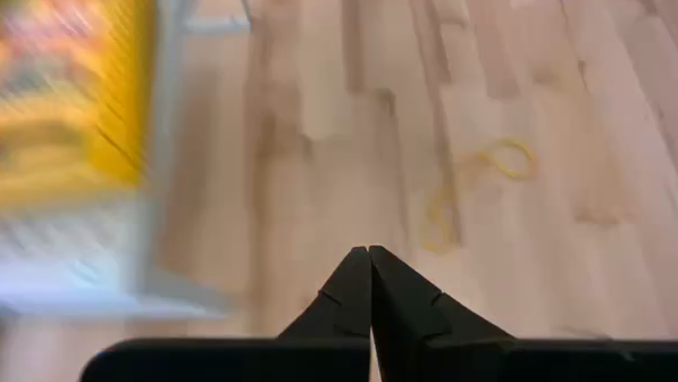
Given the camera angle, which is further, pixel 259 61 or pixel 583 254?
pixel 259 61

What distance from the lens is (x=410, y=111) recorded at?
34.5 cm

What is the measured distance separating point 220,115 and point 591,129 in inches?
13.44

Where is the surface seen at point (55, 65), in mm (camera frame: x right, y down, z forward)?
(-136, -60, 174)

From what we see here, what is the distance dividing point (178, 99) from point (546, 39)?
1.224 feet

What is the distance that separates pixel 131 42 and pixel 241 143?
16.7 centimetres

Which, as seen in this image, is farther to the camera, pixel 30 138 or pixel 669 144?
pixel 669 144

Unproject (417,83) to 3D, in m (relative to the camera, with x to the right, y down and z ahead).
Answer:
(0.075, -0.103, 0.357)

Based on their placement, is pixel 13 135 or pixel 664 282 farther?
pixel 664 282

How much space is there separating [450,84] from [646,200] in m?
0.19

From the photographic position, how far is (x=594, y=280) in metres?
0.28

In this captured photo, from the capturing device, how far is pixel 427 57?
36.7cm

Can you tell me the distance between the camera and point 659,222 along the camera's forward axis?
11.28 inches

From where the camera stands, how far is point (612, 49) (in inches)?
13.77

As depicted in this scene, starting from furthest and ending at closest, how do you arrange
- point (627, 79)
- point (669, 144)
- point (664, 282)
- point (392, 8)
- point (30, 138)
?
point (392, 8) → point (627, 79) → point (669, 144) → point (664, 282) → point (30, 138)

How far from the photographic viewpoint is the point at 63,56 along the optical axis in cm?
17.6

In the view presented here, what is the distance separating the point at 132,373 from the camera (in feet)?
0.12

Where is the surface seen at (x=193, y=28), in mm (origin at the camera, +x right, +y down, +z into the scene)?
(-163, -181, 410)

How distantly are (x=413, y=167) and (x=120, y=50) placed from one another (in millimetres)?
231

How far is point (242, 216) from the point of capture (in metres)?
0.32

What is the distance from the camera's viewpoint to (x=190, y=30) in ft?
1.34

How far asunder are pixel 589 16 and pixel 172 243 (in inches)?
17.91

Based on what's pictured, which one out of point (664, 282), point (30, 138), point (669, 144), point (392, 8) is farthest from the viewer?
point (392, 8)
